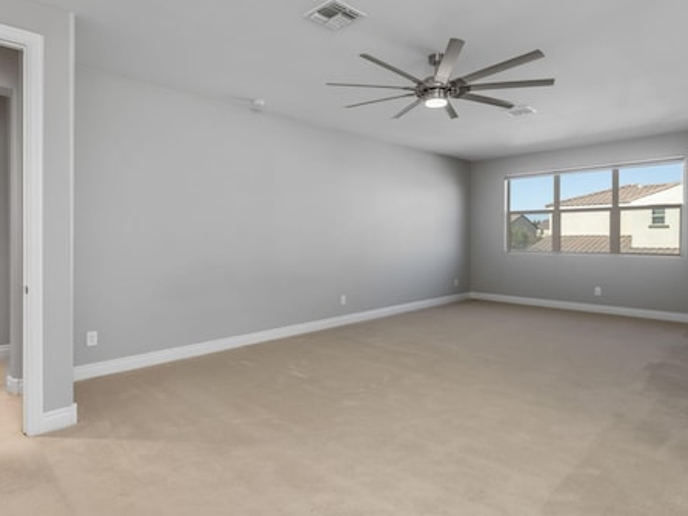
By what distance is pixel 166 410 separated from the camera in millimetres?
3034

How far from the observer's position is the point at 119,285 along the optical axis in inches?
156

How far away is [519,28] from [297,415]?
9.91ft

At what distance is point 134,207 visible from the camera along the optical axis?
401cm

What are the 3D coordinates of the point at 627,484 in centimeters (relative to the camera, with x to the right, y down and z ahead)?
(136, 108, 206)

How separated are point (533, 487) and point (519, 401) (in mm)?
1115

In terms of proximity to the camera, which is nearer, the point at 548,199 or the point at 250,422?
the point at 250,422

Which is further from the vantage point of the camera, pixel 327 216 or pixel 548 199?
pixel 548 199

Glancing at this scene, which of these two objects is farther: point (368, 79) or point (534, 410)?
point (368, 79)

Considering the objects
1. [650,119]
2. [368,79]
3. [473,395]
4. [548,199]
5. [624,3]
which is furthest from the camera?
[548,199]

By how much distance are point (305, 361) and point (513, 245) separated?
5058mm

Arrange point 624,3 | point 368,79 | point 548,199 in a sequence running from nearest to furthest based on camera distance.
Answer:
point 624,3, point 368,79, point 548,199

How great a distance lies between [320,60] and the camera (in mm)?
3467

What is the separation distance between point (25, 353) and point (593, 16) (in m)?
4.14

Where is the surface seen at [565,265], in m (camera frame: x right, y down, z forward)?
(3.65, 0.12, 6.99)

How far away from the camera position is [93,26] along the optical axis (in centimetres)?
298

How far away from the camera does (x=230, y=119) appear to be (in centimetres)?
463

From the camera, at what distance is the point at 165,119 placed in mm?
4162

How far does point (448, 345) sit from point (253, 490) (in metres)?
3.06

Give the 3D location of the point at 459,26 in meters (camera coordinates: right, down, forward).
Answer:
(0.78, -1.56, 2.85)

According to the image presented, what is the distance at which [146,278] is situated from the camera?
413 cm

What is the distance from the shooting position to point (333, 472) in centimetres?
223

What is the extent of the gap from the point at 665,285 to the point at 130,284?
22.5 feet
